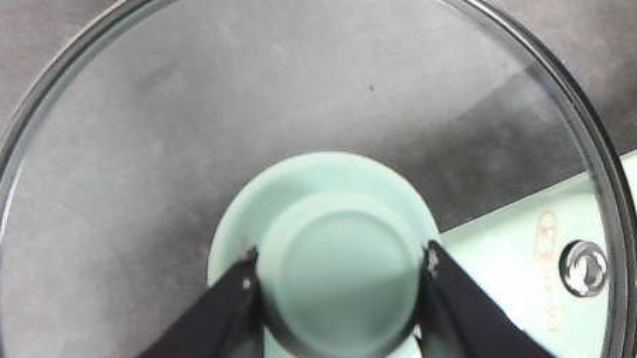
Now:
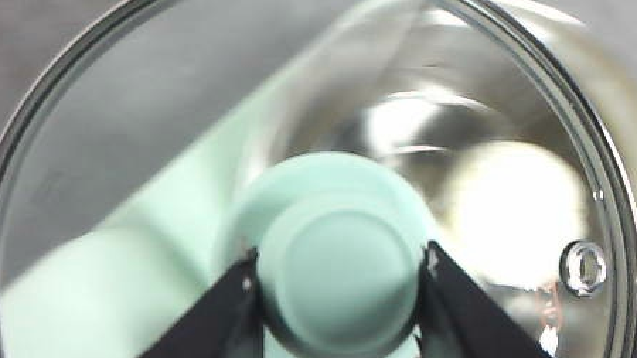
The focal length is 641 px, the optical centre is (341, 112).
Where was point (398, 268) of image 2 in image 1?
moved
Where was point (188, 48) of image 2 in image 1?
[604, 54]
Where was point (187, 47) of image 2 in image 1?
[603, 53]
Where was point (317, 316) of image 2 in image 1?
moved
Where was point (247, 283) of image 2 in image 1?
on the gripper
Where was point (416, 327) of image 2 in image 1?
on the gripper
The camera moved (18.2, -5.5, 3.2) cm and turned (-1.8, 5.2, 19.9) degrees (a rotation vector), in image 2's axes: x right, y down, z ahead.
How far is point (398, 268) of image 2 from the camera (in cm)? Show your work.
Same point in image 1: it moved, so can't triangulate
Depth by eye ~ 10.9 cm
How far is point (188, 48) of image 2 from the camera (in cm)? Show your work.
Same point in image 1: (604, 54)
Lens distortion: small
Corrected for the turn = (604, 54) rotated by (1.8, -5.2, -19.9) degrees = (503, -38)
Disparity in x = 503 - 188 = 315 px
Pixels from centre = 503 - 341 = 162 px
Depth = (focal length * move right - pixels from centre * move ahead) / disparity = (641 * 18.2 - 162 * 3.2) / 315 = (11666.2 - 518.4) / 315 = 11147.8 / 315 = 35.4 cm
